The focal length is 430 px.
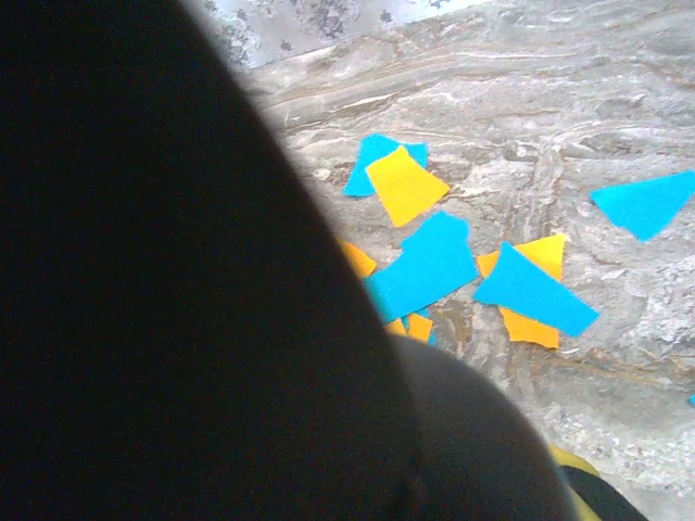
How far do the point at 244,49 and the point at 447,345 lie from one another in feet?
1.34

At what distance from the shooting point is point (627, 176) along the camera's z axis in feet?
0.96

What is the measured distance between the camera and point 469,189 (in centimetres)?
32.7

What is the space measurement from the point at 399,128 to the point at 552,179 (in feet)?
0.46

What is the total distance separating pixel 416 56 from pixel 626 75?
186 millimetres

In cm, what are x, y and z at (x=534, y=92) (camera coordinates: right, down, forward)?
(15.7, -14.2, 35.6)

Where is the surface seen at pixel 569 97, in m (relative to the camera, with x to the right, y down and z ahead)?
(0.180, -0.134, 0.343)

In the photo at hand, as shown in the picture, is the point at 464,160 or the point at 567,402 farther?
the point at 464,160

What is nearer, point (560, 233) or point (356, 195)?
point (560, 233)

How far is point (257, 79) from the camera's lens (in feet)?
1.59

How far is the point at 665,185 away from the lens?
28.2cm

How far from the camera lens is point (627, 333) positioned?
244 mm

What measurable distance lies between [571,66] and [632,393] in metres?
0.27

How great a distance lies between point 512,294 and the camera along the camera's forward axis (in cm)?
27.4

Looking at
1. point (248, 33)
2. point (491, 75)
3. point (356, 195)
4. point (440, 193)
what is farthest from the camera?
point (248, 33)

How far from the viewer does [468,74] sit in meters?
0.39

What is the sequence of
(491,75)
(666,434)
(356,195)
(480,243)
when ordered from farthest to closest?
(491,75) → (356,195) → (480,243) → (666,434)

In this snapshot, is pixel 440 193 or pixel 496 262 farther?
pixel 440 193

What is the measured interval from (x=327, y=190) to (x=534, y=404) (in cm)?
22.9

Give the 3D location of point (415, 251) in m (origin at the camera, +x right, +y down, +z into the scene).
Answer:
(0.049, -0.007, 0.313)

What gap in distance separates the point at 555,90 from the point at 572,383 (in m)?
0.24

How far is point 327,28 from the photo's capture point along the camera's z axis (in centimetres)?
46.3

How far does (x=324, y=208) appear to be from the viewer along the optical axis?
36.0 centimetres
